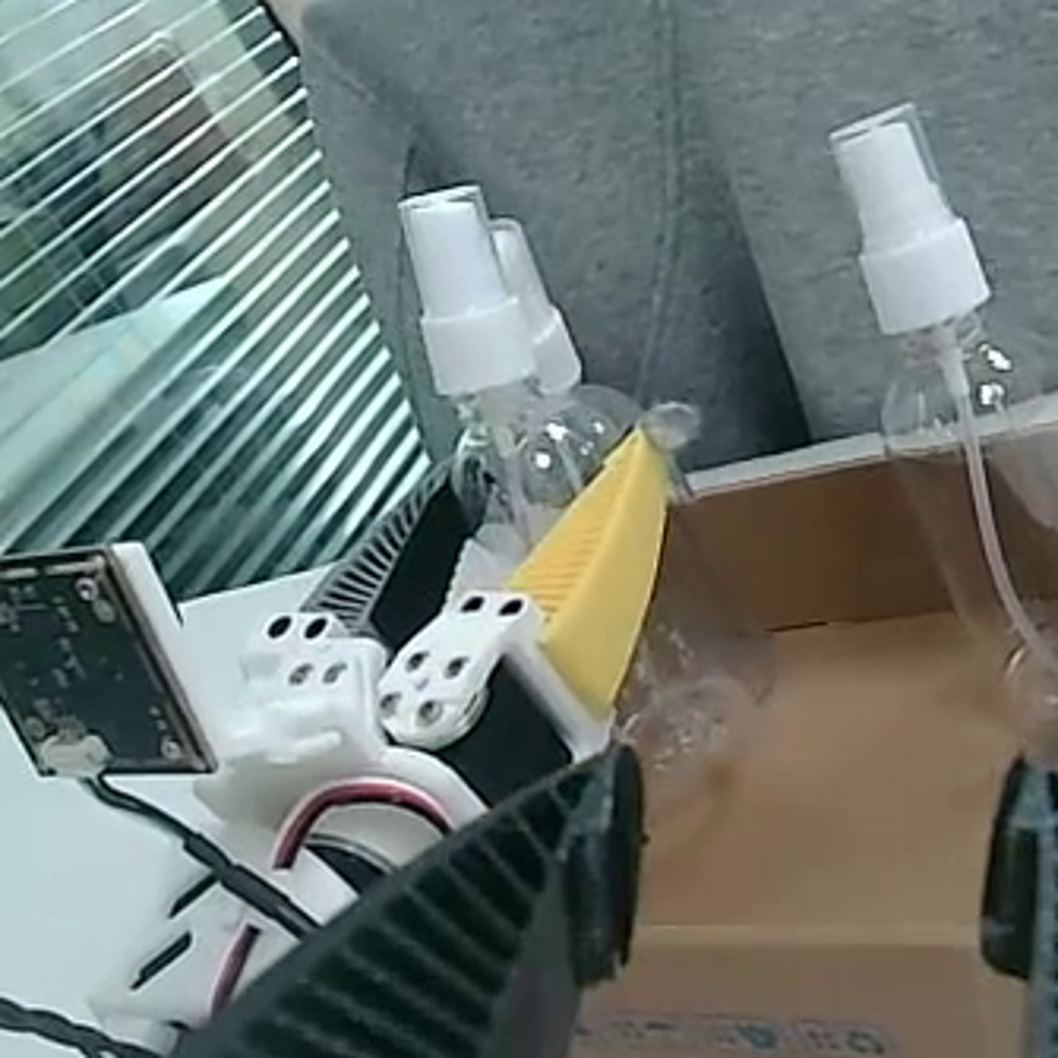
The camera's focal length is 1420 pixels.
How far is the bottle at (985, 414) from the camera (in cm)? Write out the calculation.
Actual size ≈ 4.0 cm
Opposite edges: (889, 456), (1051, 386)
Size in pixels = sqrt((1051 - 889)^2 + (456 - 386)^2) = 176 px
Distance = focal length * actual size / size in pixels = 1420 * 4.0 / 176 = 32.3 cm
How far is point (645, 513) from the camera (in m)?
0.302
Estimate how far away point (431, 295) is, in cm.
31.1
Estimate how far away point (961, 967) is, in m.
0.249
